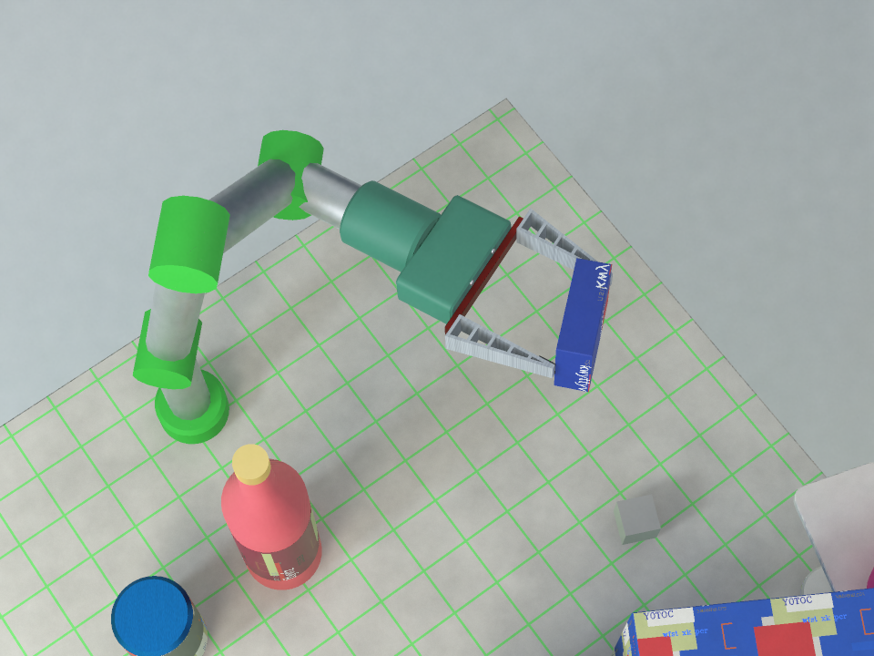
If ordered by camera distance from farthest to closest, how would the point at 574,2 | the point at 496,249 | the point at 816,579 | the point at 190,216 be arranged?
1. the point at 574,2
2. the point at 816,579
3. the point at 496,249
4. the point at 190,216

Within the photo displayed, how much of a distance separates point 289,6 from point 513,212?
3.878ft

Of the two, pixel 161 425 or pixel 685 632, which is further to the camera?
pixel 161 425

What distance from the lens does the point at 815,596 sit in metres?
1.31

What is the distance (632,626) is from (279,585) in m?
0.43

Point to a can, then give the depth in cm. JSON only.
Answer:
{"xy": [157, 620], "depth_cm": 150.8}

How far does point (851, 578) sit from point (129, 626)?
2.101ft

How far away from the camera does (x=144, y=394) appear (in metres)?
1.70

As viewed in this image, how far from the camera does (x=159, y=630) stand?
150.5 centimetres

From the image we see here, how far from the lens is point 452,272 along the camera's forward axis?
136.6 cm

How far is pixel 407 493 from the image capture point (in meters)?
1.66

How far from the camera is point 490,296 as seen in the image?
174.2cm

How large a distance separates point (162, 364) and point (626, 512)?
469 mm

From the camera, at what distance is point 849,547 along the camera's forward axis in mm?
1472

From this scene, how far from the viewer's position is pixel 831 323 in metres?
2.62

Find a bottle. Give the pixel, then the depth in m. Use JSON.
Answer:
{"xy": [271, 519], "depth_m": 1.437}

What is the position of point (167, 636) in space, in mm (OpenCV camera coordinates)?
(-242, 276, 1503)

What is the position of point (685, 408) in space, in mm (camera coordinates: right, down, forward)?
(252, 81, 1696)
